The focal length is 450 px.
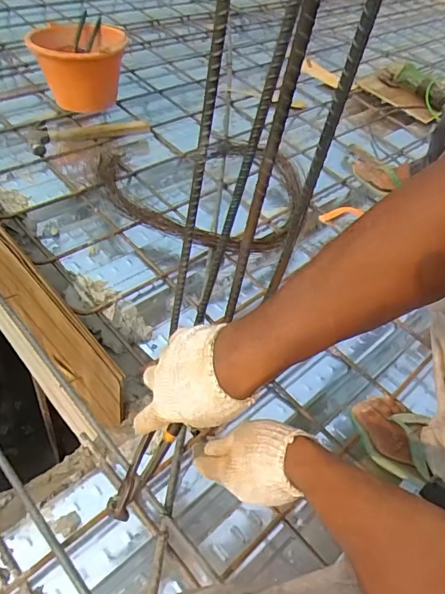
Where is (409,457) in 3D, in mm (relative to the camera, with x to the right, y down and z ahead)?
(279, 240, 671)

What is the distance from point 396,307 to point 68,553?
0.50m

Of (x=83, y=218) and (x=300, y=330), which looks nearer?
(x=300, y=330)

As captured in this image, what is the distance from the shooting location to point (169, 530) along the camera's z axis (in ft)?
1.86

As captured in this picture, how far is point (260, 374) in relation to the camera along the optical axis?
0.36 meters

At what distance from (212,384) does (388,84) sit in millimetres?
1639

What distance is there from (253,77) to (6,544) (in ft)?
5.47

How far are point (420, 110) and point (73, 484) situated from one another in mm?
1588

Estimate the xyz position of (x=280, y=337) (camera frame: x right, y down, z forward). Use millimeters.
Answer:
(45, 31, 348)

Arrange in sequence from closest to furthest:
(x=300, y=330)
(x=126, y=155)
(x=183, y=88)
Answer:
1. (x=300, y=330)
2. (x=126, y=155)
3. (x=183, y=88)

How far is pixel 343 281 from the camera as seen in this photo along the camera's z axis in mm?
327

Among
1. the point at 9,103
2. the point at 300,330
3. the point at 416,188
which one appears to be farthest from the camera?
the point at 9,103

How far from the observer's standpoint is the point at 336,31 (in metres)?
2.06

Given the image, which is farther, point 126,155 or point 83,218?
point 126,155

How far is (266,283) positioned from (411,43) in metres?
1.74

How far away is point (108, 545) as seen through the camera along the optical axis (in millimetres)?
579

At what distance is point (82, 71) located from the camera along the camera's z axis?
1.18 metres

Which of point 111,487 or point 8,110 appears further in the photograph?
point 8,110

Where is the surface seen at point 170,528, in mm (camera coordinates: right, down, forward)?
(-66, 292, 567)

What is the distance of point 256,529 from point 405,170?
0.83 meters

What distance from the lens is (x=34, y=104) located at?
1285 millimetres

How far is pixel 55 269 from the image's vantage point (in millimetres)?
871

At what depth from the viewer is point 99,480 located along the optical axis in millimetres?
631
